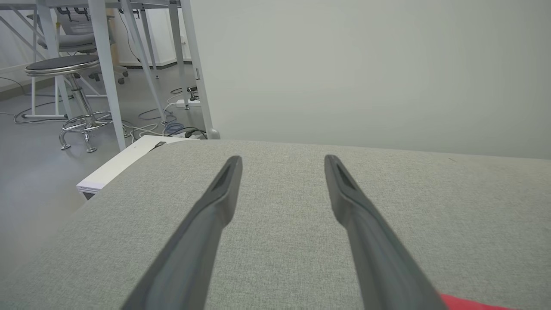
The z-distance from the camera to the point at (445, 287) is 0.197 meters.
Depth-wise, of the point at (291, 97) and the point at (326, 207), the nearer is the point at (326, 207).
In camera coordinates, the point at (434, 116) has a depth of 0.581 meters.
Of the point at (120, 26) and the point at (331, 25), the one with the larger depth is the point at (120, 26).
A string stretched from the point at (291, 97) to the point at (120, 26) would measure 3.066 meters.
Straight-line distance, the point at (331, 25) to the point at (229, 265): 0.553 meters.
